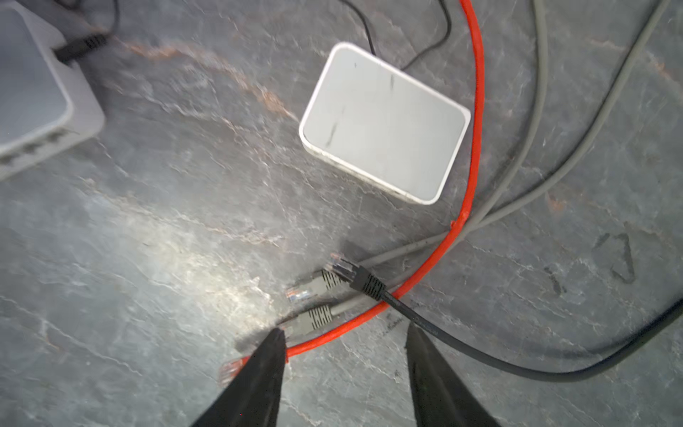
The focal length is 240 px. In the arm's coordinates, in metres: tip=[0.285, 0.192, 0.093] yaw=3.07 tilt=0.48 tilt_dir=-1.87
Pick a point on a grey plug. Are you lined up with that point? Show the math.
Grey plug: at (314, 319)
Going straight down, the gripper lands at: (330, 278)
Offset right in the picture: about -0.012 m
Offset up in the picture: about -0.028 m
Picture right, in the arm's axes = (cos(yaw), sin(yaw)) = (cos(3.07), sin(3.07)) = (-0.997, 0.072)
Picture up, in the arm's axes = (-sin(yaw), cos(yaw)) = (-0.072, -0.997)
Move = offset right * picture right + offset up * picture up = -0.012 * (-0.997, 0.072) + (-0.028) * (-0.072, -0.997) = (0.014, 0.027) m
New position = tip + move = (0.285, 0.192) + (0.014, 0.027) = (0.299, 0.219) m
Distance to move = sqrt(0.014^2 + 0.027^2) = 0.030 m
Lined up (within 0.02 m)? 0.030 >= 0.02, so no
